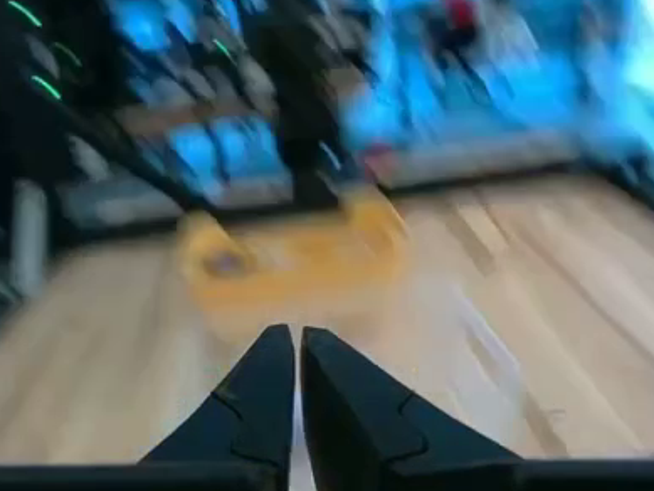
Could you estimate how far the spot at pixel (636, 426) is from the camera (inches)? 14.5in
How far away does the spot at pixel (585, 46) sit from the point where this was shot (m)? 3.969m
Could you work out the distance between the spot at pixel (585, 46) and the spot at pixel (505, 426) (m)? 4.199m
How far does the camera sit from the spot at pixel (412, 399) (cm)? 7.5cm
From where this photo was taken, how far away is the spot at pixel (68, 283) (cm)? 65.9cm
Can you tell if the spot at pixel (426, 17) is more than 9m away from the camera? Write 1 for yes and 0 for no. 0
